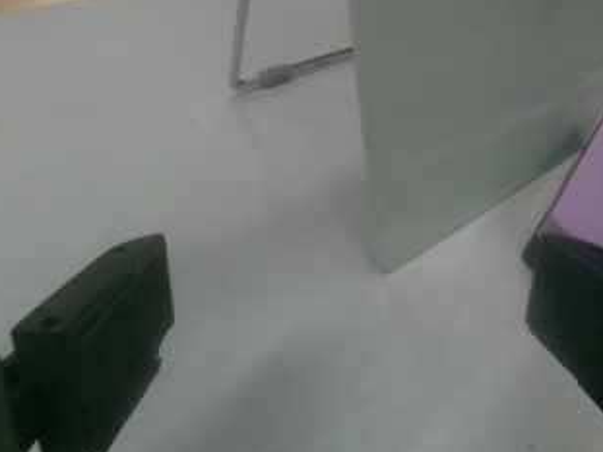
For pixel (328, 136) versus pixel (156, 41), closer to the camera is pixel (328, 136).
From the viewpoint of this photo, pixel (443, 295) is 16.6 centimeters away.
Relative to the camera, pixel (169, 189) sits at a depth of 19.7 centimeters.
Measured in 3D, the distance from pixel (361, 260) to pixel (328, 136) is 8.3 centimeters.
Measured from the camera, pixel (361, 260) is 17.6 centimeters away.
